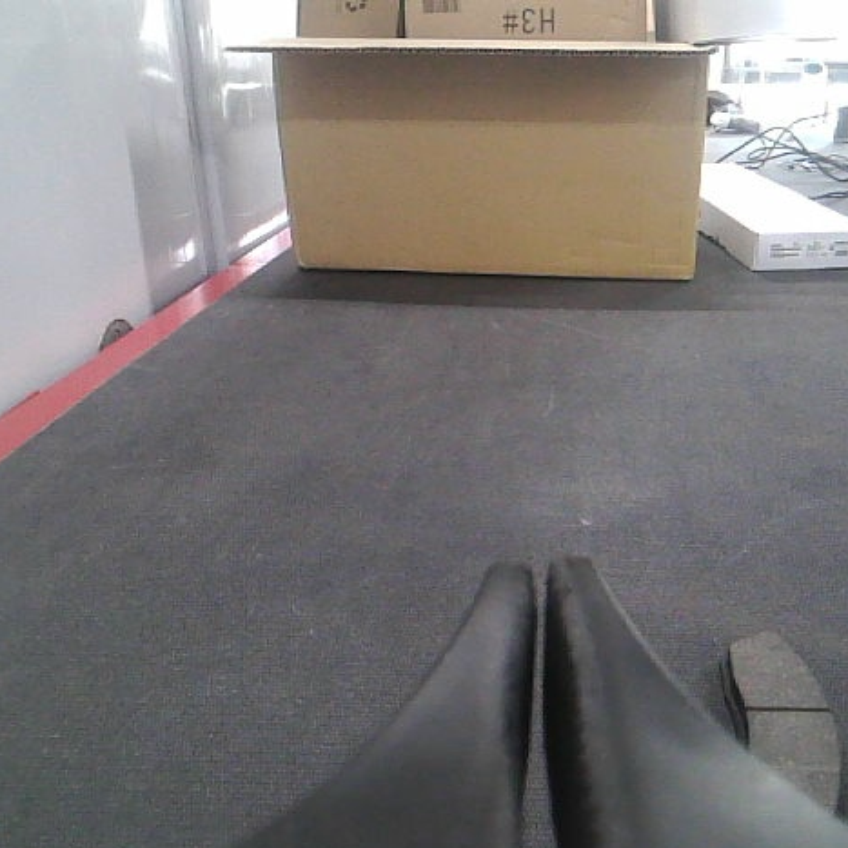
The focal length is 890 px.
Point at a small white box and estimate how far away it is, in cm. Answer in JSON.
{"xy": [763, 222], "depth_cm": 107.9}
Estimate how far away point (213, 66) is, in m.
1.077
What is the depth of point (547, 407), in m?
0.659
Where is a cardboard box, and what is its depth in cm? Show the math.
Pixel: (529, 158)
Edges: (281, 151), (700, 162)
Span in pixels = √((700 - 281)² + (162 - 151)²) = 419 px
Actual span ≈ 44.9 cm
Depth = focal length × actual span / span in pixels = 890 × 44.9 / 419 = 95.4 cm
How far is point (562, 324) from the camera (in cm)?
85.3
